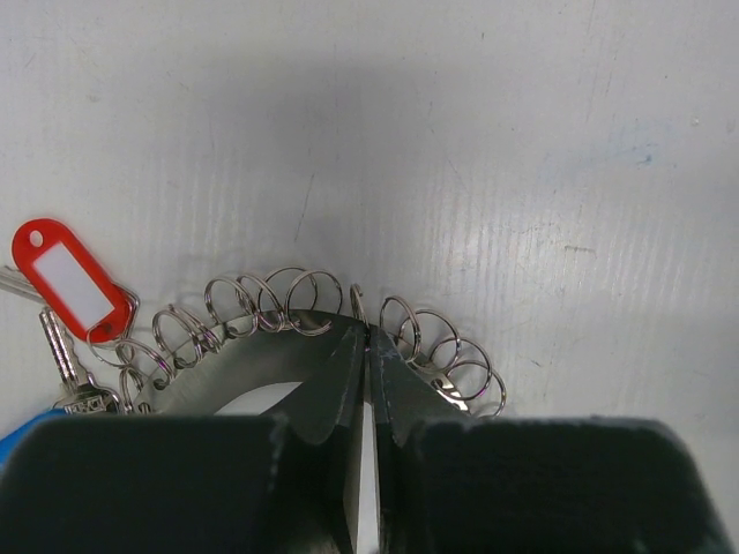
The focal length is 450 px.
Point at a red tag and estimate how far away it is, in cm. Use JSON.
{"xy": [65, 274], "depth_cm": 15.3}
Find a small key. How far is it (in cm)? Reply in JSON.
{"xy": [88, 398], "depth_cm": 16.1}
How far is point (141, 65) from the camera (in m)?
0.141
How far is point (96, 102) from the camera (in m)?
0.143
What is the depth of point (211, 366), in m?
0.161
